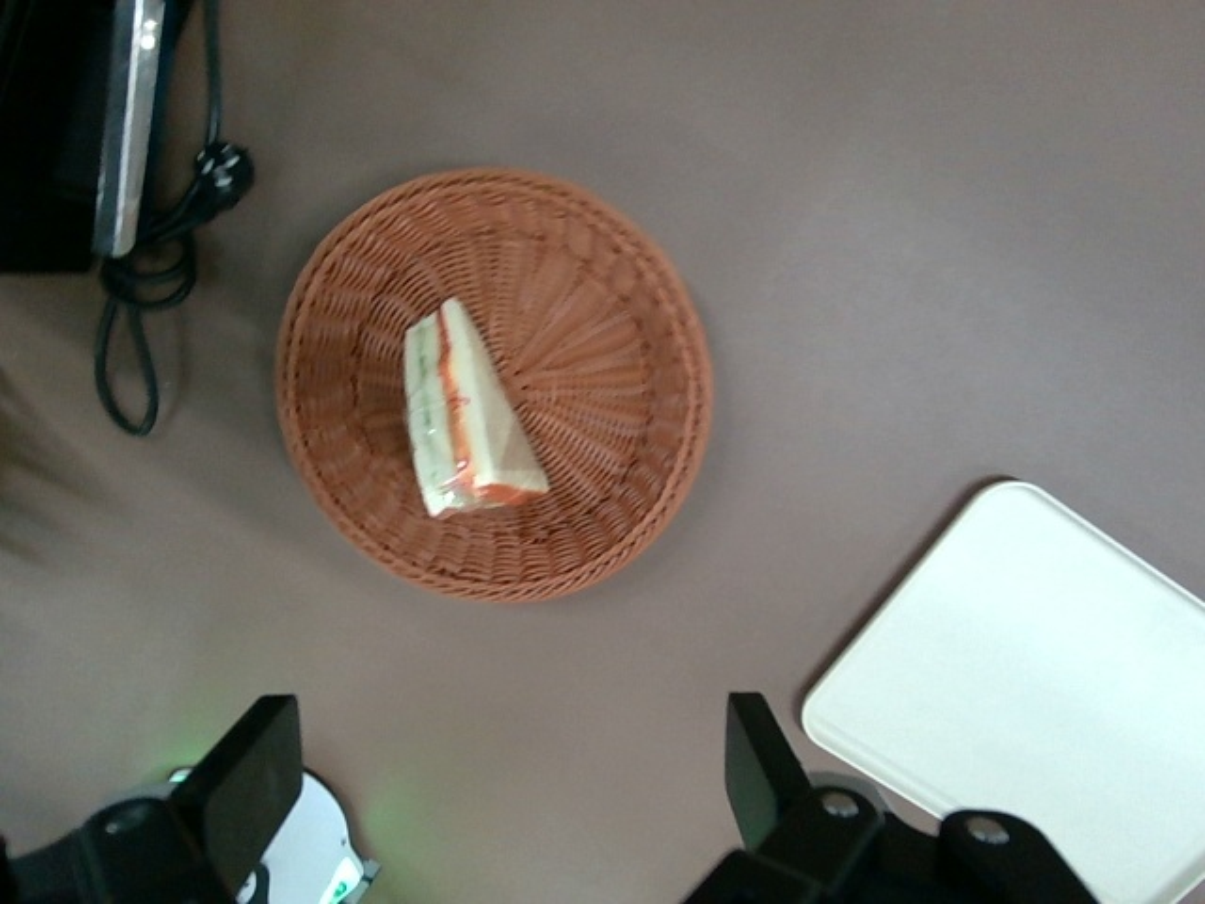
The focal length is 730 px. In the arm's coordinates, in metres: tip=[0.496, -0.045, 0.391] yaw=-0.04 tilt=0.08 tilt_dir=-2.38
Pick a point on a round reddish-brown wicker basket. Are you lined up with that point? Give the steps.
Round reddish-brown wicker basket: pixel (578, 306)
Going straight down, the gripper lands at: (615, 419)
Gap right in the picture ≈ -0.024 m
Gap up in the picture ≈ 0.081 m
Picture right, in the arm's axes = (cos(yaw), sin(yaw)) = (cos(-0.04), sin(-0.04)) = (0.999, -0.040)
Picture up, in the arm's axes = (-sin(yaw), cos(yaw)) = (0.040, 0.999)
Move = gap right × picture right + gap up × picture up = -0.024 × (0.999, -0.040) + 0.081 × (0.040, 0.999) = (-0.021, 0.082) m
Goal = tip + move = (0.496, -0.045) + (-0.021, 0.082) = (0.475, 0.037) m
Length of the move = √((-0.021)² + 0.082²) = 0.085 m
Lined up (within 0.02 m)? 0.085 ≥ 0.02, so no
